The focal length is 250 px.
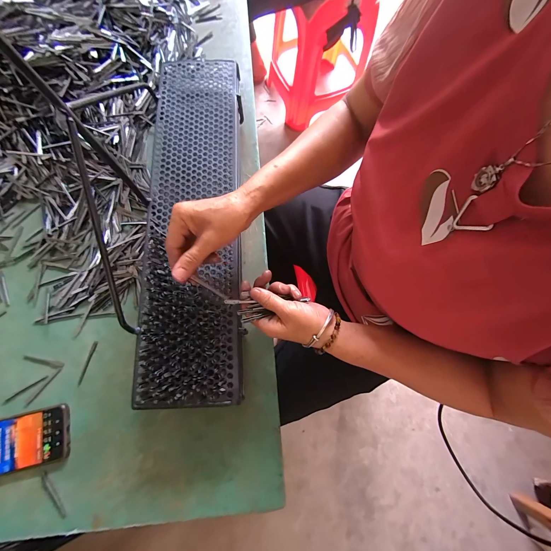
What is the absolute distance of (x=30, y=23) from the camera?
1.542 ft

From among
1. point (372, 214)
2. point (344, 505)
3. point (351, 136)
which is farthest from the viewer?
point (344, 505)

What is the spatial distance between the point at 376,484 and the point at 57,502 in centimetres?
95.5

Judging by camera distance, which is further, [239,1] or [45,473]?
[239,1]

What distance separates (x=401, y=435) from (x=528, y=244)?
3.493ft

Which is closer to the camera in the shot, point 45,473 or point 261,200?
point 261,200

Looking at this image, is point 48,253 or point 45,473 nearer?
point 45,473

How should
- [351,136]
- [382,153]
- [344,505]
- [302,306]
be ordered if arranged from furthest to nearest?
[344,505] > [351,136] > [302,306] > [382,153]

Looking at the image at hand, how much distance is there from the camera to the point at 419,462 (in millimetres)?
927

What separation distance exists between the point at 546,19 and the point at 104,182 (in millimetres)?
584

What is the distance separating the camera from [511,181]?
0.561 feet

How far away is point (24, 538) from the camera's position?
1.121 feet

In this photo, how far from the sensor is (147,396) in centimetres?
32.7

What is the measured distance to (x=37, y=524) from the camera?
0.347 metres

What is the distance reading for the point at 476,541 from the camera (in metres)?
0.892

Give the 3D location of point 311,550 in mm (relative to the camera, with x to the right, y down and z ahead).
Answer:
(124, 961, 864)

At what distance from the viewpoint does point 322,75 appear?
4.664ft

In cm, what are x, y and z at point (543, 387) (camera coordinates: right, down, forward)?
(20.5, 8.6, 19.0)

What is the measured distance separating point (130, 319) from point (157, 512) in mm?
278

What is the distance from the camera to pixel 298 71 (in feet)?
3.489

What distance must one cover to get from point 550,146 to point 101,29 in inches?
30.03

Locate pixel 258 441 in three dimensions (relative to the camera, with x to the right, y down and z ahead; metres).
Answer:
(-0.025, 0.250, 0.373)

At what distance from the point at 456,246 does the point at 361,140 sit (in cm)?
22.7
